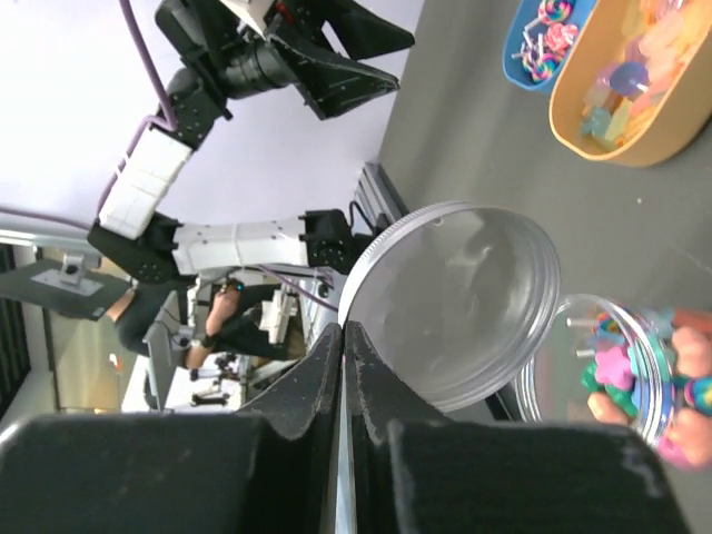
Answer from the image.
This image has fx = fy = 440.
the surface at x=688, y=457 z-depth: 20 cm
the surface at x=194, y=391 depth beyond the surface at x=484, y=381: 265 cm
the surface at x=623, y=274 depth value: 30 cm
